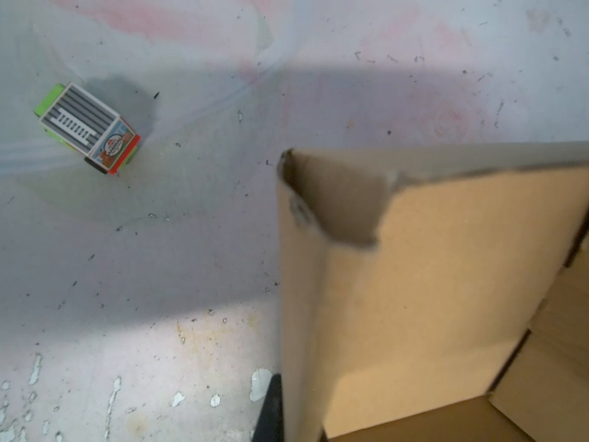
What width must the gripper clear to close on the toy truck at column 76, row 118?
I'd say 1.1 inches.

Find the distance between the toy truck at column 76, row 118 and the camera.
The camera is 5.0 inches from the toy truck at column 76, row 118.

please estimate depth for the paper box at column 466, row 260
4.3 inches from the camera.

